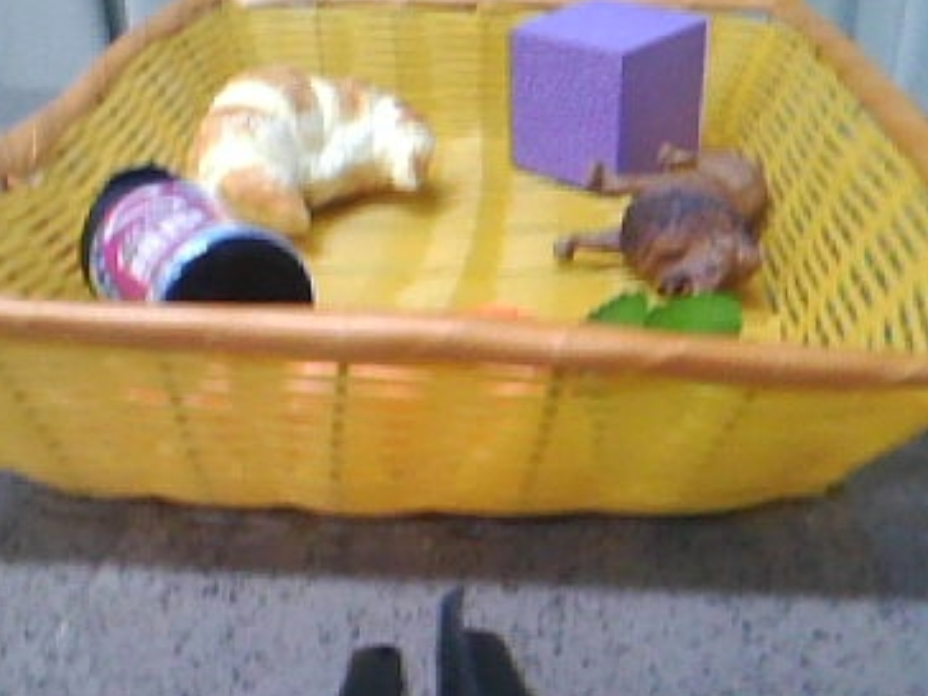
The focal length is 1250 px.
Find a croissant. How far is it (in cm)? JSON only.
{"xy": [294, 141], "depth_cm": 48.9}
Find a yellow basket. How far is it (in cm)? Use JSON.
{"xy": [396, 396], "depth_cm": 26.5}
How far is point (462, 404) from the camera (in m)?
0.27
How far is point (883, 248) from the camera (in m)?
0.36
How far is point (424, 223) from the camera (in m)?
0.51
